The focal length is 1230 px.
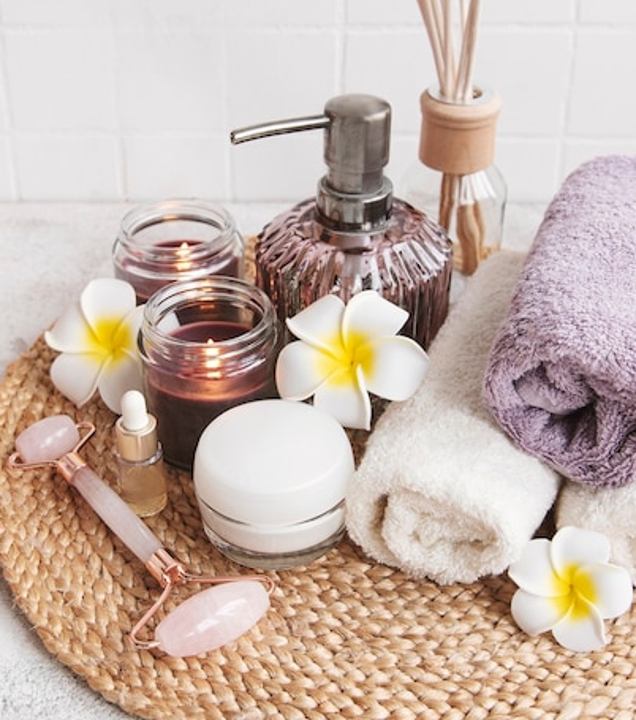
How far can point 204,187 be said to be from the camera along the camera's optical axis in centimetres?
123

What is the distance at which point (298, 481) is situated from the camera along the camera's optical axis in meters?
0.75

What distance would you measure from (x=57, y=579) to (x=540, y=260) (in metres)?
0.37

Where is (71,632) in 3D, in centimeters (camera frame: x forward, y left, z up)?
(74, 15, -16)

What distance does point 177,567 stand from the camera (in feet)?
2.50

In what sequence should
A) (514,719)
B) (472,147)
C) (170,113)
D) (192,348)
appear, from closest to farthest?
(514,719)
(192,348)
(472,147)
(170,113)

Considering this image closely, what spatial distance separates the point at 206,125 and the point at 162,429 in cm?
42

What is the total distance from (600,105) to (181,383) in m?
0.55

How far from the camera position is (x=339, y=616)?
30.1 inches

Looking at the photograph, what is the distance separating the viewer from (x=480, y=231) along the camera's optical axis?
107 cm

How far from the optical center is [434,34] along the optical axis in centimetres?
96

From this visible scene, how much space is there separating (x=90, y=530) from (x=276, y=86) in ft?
1.71

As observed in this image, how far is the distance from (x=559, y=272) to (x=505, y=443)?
0.37 feet

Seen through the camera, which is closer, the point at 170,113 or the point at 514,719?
the point at 514,719

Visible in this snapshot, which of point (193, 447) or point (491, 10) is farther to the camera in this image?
point (491, 10)

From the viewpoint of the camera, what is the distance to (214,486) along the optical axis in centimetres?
76

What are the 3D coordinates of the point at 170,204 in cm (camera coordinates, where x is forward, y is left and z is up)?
(100, 12, 13)

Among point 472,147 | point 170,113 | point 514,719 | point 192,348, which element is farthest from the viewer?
point 170,113

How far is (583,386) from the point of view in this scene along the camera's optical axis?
73cm

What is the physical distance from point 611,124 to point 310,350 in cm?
51

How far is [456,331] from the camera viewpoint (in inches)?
34.2

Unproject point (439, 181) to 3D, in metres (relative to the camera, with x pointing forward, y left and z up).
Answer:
(1.06, -0.10, 0.15)
